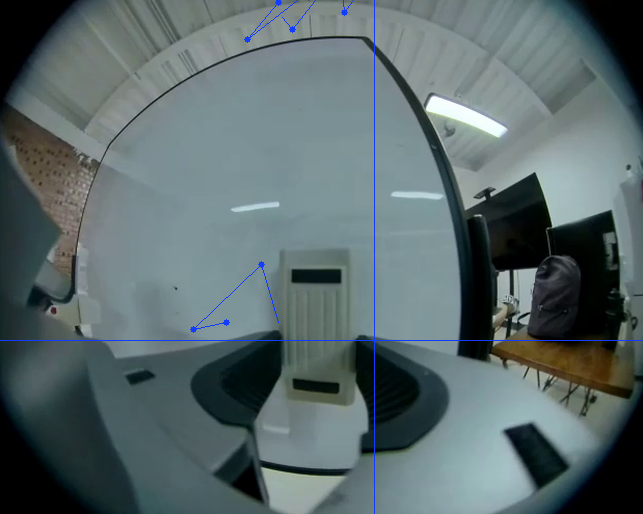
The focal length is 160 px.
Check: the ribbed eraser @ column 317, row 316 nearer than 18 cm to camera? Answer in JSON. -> {"estimate": true}
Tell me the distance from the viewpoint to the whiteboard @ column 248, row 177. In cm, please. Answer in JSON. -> {"estimate_cm": 15.0}
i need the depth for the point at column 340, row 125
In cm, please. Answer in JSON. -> {"estimate_cm": 15.0}
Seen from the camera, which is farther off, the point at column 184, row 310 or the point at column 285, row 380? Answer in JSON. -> {"estimate": "point at column 184, row 310"}
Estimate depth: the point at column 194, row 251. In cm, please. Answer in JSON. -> {"estimate_cm": 14.6}
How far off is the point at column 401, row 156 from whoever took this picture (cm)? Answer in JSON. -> {"estimate_cm": 14.1}
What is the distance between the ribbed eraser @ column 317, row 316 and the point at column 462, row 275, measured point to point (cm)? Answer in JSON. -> {"estimate_cm": 15.0}
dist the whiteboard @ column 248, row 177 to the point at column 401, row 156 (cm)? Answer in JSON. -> {"estimate_cm": 16.8}
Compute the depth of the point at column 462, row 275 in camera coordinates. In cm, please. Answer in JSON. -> {"estimate_cm": 12.7}
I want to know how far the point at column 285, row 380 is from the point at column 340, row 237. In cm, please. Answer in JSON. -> {"estimate_cm": 11.8}
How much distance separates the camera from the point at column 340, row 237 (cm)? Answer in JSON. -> {"estimate_cm": 13.8}
